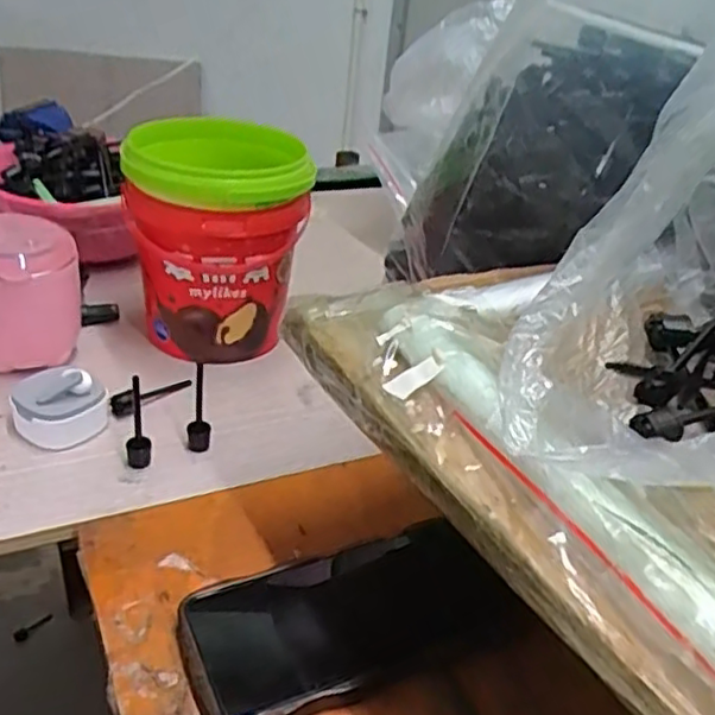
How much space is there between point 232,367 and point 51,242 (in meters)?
0.156

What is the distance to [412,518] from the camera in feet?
1.427

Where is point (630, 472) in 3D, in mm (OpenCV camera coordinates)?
(82, 35, 231)

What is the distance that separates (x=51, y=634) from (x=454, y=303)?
1.059 m

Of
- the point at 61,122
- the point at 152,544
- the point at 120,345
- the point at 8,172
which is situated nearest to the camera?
the point at 152,544

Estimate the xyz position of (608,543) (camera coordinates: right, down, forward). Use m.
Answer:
(0.078, 0.058, 0.238)

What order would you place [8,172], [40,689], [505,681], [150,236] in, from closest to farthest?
1. [505,681]
2. [150,236]
3. [8,172]
4. [40,689]

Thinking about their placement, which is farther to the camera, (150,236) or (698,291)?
(150,236)

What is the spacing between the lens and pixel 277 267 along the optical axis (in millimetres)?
557

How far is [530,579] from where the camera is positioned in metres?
0.244

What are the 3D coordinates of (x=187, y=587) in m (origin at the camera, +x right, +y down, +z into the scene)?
(-0.088, 0.119, 0.396)

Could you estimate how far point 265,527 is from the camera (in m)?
0.442

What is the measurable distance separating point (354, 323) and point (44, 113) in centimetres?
58.4

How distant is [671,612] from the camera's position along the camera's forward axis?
0.215 m

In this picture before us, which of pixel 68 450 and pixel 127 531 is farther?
pixel 68 450

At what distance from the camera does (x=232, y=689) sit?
1.119 ft

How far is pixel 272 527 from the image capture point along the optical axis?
0.442 metres

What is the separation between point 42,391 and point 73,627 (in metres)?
0.837

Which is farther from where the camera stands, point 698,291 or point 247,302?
point 247,302

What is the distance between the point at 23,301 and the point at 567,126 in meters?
0.379

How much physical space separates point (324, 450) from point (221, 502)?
83mm

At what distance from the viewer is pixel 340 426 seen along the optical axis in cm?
52.8

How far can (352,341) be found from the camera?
0.351 meters
